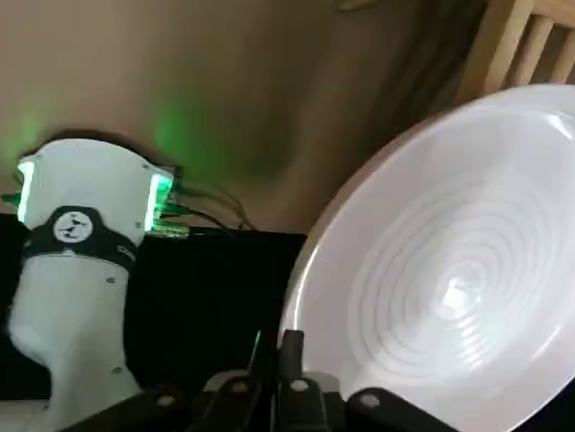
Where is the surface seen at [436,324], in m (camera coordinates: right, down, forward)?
(0.070, 0.050, 0.196)

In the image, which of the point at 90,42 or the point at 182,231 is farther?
the point at 182,231

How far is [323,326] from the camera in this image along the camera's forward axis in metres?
0.163

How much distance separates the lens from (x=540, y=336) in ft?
0.700

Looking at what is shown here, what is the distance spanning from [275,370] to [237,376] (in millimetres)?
18

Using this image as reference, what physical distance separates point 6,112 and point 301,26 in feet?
1.091

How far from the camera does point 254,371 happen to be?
4.76 inches

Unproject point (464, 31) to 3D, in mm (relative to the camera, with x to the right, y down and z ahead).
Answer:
(160, -167, 374)

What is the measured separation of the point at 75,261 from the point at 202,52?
0.259 meters

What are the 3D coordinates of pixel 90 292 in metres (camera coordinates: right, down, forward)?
(-0.211, 0.082, 0.463)

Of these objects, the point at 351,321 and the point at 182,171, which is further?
the point at 182,171

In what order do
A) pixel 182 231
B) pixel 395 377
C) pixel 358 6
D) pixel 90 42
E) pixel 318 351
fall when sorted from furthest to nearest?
pixel 182 231
pixel 90 42
pixel 358 6
pixel 395 377
pixel 318 351

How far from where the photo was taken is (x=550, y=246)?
196 mm

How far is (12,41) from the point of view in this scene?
381 millimetres

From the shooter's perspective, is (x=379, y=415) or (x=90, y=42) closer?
(x=379, y=415)

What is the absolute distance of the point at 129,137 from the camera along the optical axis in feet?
1.677

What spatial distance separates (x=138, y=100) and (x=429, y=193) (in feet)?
1.241

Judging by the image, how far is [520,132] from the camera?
15.9 cm

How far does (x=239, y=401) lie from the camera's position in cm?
10.3

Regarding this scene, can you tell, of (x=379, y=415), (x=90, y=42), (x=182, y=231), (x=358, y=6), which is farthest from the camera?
(x=182, y=231)

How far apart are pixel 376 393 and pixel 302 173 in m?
0.499

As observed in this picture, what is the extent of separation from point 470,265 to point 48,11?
37.8 centimetres

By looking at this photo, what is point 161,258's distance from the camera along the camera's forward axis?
68.3 cm
